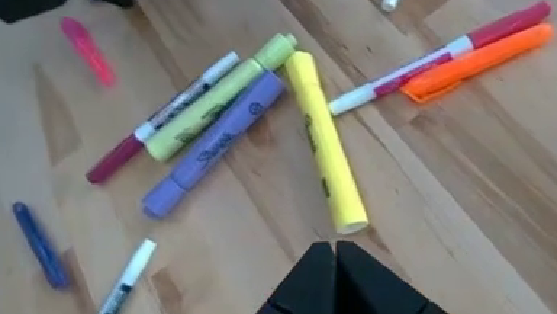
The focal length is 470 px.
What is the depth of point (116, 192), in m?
0.332
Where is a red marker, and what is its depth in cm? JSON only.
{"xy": [527, 18], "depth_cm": 26.3}
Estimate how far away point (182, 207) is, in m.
0.310
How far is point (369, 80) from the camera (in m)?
0.294
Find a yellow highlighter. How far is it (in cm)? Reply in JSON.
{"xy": [350, 217], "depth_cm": 25.2}
